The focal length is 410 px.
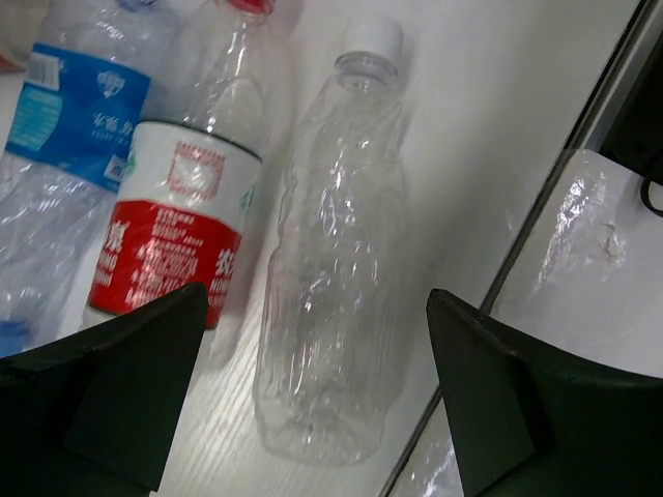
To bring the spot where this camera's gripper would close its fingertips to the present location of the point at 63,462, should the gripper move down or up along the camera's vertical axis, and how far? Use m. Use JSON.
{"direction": "down", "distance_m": 0.022}

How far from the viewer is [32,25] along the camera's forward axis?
0.230 m

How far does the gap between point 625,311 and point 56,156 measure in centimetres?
30.9

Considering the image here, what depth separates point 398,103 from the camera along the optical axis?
0.770ft

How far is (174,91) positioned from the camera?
0.637 feet

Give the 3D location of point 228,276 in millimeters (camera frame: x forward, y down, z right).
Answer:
(203, 12, -51)

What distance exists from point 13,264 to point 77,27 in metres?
0.141

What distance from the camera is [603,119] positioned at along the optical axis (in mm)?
226

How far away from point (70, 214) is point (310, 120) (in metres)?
0.149

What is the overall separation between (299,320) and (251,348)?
0.032 metres

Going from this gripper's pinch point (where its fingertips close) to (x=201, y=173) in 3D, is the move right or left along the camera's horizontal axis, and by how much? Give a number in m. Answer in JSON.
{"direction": "left", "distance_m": 0.052}

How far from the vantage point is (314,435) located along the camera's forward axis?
8.80 inches

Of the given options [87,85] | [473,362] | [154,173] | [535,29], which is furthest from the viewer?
[535,29]

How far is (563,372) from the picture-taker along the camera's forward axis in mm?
72

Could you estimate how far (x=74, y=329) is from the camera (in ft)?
0.776

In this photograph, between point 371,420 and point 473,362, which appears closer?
point 473,362

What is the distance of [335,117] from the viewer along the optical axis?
237 mm

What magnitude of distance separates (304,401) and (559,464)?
6.87 inches

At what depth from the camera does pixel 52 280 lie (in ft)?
0.785

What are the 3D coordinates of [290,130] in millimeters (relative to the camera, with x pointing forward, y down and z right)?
(238, -71, -24)

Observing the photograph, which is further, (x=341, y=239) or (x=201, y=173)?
(x=341, y=239)

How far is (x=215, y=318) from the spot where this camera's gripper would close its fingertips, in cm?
7.2

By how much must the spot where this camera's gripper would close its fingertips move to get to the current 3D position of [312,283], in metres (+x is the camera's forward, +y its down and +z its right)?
(0.081, 0.001, -0.005)

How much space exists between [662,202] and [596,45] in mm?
97

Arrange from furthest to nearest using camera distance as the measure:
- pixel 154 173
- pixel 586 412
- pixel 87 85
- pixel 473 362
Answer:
pixel 87 85, pixel 154 173, pixel 473 362, pixel 586 412

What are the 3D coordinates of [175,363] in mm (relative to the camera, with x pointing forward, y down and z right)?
(123, 34, -47)
